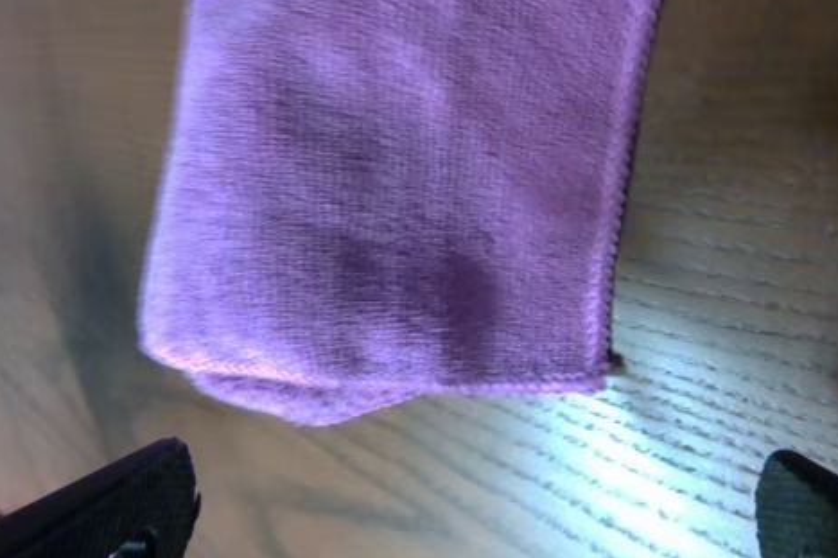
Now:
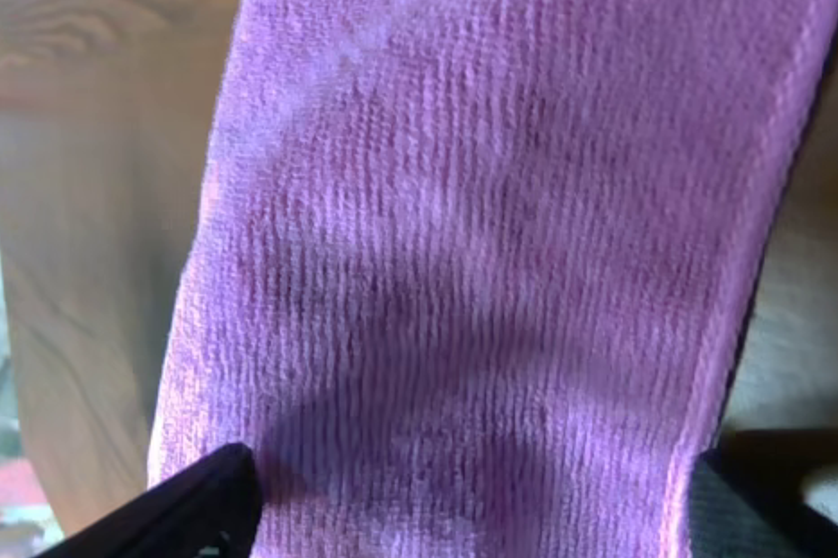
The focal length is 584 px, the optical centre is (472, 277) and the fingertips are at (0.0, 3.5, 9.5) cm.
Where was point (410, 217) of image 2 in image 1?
[387, 73]
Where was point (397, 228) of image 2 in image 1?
[377, 82]
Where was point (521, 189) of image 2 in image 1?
[468, 49]
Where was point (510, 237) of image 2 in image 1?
[462, 91]
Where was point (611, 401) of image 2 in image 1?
[542, 221]
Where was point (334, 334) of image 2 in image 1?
[330, 167]
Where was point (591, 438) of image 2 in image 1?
[529, 256]
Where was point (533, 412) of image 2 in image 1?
[484, 240]
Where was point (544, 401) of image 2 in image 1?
[491, 231]
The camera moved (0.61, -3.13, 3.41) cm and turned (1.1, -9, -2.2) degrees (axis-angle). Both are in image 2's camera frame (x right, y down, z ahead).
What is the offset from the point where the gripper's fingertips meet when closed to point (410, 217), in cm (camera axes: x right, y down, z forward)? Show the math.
Match in image 1: (387, 73)
Lens distortion: small
With the camera's turn undone = (387, 73) rotated by (-1.1, 9, 2.2) degrees = (487, 86)
Shift in y = 86 - 217 = -131 px
Pixels from centre = 86 - 277 = -191 px
Depth = (focal length * move down - pixels from centre * move ahead) / shift = (584 * (-3.13) - (-191) * 3.41) / (-131) = (-1827.92 - (-651.31)) / (-131) = -1176.61 / (-131) = 9.0 cm
Right of the camera = (x - centre x) * depth / focal length = (410 - 472) * 9.0 / 584 = -1.0 cm
Down from the camera = (y - centre y) * depth / focal length = (217 - 277) * 9.0 / 584 = -0.9 cm
From the fingertips = (right, down, depth) - fingertips = (-1.0, -0.9, 9.0) - (0.0, 3.5, 9.5) = (-1.0, -4.4, -0.5) cm
Between the fingers? no
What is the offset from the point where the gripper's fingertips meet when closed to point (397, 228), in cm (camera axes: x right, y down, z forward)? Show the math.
Match in image 1: (377, 82)
Lens distortion: small
With the camera's turn undone = (377, 82) rotated by (-1.1, 9, 2.2) degrees = (477, 95)
Shift in y = 95 - 228 = -133 px
Pixels from centre = 95 - 277 = -182 px
Depth = (focal length * move down - pixels from centre * move ahead) / shift = (584 * (-3.13) - (-182) * 3.41) / (-133) = (-1827.92 - (-620.62)) / (-133) = -1207.3 / (-133) = 9.1 cm
Right of the camera = (x - centre x) * depth / focal length = (397 - 472) * 9.1 / 584 = -1.2 cm
Down from the camera = (y - centre y) * depth / focal length = (228 - 277) * 9.1 / 584 = -0.8 cm
From the fingertips = (right, down, depth) - fingertips = (-1.2, -0.8, 9.1) - (0.0, 3.5, 9.5) = (-1.2, -4.3, -0.4) cm
Between the fingers? no
